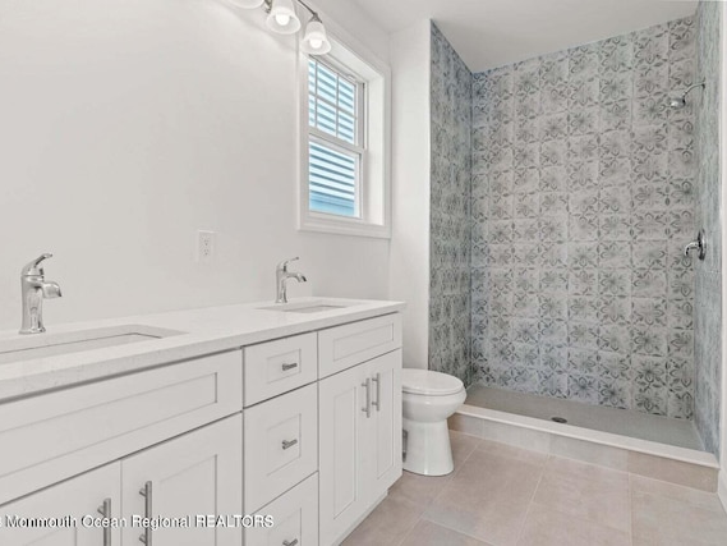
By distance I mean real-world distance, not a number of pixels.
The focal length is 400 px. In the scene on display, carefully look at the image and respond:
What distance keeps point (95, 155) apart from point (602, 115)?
120 inches

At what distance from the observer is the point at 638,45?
106 inches

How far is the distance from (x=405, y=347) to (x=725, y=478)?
1608 mm

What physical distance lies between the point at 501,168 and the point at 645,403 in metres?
1.93

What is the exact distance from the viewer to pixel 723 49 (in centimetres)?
178

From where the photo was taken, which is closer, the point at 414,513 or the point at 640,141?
the point at 414,513

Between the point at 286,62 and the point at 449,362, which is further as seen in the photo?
the point at 449,362

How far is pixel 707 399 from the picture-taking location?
83.5 inches

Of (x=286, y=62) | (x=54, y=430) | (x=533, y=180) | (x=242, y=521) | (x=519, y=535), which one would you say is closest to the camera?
(x=54, y=430)

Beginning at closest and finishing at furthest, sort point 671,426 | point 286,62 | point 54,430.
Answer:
point 54,430 < point 286,62 < point 671,426

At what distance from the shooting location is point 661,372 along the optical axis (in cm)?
265

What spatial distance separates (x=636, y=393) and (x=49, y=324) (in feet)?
10.6

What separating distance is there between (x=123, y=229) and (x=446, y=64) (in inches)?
96.0

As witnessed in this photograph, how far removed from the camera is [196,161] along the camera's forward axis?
151 centimetres

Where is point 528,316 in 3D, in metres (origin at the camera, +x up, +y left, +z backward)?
(-0.33, -1.26, -3.08)

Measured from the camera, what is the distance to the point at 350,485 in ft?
4.77

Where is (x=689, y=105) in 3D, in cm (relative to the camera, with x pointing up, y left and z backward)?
(106, -206, -255)

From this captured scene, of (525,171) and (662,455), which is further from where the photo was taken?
(525,171)

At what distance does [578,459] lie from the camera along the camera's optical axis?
2133 mm

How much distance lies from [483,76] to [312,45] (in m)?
1.94

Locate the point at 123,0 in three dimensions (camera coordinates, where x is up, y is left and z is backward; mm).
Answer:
(876, 773, -1294)

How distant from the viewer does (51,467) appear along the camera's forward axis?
0.68 meters

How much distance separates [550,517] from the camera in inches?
65.9
